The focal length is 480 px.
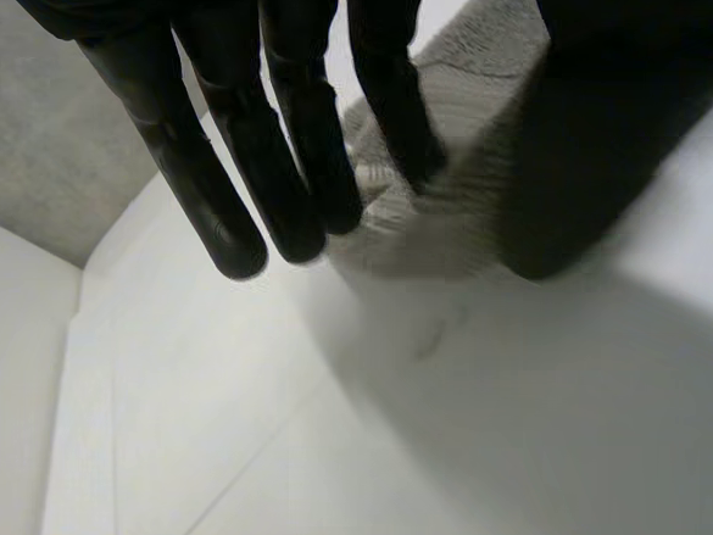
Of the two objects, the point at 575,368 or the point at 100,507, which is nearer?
the point at 575,368

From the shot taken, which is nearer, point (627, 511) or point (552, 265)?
point (627, 511)

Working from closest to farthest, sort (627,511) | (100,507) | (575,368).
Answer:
(627,511), (575,368), (100,507)

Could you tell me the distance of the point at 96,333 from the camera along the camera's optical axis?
435 millimetres

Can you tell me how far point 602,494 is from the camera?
115 millimetres

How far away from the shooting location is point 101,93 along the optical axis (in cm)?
59.3

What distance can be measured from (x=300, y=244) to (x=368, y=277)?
0.083m

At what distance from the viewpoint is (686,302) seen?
0.126 m

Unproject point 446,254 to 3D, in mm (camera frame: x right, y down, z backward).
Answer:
(37, -5, -196)

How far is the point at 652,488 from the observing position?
0.358 feet

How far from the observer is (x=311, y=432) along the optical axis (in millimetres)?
191

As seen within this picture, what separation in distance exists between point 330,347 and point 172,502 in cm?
10.9

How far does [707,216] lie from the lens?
0.135 metres

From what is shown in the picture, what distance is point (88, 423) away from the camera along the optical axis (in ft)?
1.120

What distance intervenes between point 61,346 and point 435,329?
44.1cm

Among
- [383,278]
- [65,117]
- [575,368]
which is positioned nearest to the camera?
[575,368]

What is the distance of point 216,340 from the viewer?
0.924 ft

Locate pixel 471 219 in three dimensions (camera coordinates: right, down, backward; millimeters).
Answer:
(47, -19, -196)

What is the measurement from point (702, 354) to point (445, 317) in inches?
3.21

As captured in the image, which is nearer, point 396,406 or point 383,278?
point 396,406

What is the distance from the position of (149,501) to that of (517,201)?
0.227 m

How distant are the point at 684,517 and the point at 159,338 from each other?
31.7 centimetres

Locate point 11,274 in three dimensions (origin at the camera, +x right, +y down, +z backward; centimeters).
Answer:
(-37.4, 0.8, -52.3)
